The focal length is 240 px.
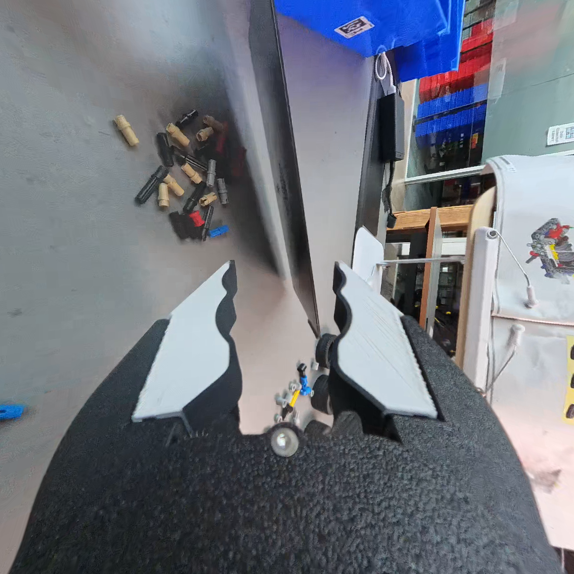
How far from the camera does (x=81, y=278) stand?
109 millimetres

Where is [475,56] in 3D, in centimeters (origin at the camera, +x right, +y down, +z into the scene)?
(280.4, -344.1, 358.8)

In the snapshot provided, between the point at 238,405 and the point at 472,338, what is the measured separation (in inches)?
11.32

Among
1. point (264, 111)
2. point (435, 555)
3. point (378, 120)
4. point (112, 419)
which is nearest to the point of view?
point (435, 555)

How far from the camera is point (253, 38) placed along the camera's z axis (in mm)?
147

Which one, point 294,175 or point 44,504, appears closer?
point 44,504

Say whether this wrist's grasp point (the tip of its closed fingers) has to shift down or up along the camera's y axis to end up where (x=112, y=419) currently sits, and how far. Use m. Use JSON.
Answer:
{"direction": "down", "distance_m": 0.047}

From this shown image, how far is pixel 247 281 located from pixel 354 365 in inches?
5.27

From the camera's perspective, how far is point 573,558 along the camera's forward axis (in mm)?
1610

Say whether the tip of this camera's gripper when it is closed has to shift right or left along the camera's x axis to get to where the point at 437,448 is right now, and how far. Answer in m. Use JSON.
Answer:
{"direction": "right", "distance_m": 0.034}

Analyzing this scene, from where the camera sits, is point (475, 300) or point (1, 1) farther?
point (475, 300)

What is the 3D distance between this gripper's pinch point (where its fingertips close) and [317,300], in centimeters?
14.8

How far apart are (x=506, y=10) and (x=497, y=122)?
1.644m

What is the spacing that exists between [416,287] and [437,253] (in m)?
0.328

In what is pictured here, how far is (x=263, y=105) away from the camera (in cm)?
16.2

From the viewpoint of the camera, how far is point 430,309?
161.3 centimetres

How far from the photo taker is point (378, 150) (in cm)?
43.1

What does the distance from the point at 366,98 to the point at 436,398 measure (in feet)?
1.474

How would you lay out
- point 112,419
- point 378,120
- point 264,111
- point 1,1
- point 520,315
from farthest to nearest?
point 378,120, point 520,315, point 264,111, point 1,1, point 112,419

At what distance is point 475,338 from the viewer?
11.42 inches

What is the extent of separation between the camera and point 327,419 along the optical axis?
0.338 metres

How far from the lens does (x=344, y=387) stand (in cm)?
7.1

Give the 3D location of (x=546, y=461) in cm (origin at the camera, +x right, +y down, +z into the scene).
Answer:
(29.9, 20.1, 27.7)

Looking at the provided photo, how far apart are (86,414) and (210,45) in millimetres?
205

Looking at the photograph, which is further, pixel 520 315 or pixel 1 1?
pixel 520 315

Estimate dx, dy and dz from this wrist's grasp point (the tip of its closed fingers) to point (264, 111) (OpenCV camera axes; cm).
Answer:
(-1.5, -10.5, 1.2)

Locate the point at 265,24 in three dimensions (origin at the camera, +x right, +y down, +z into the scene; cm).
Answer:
(-1.0, -12.6, 11.6)
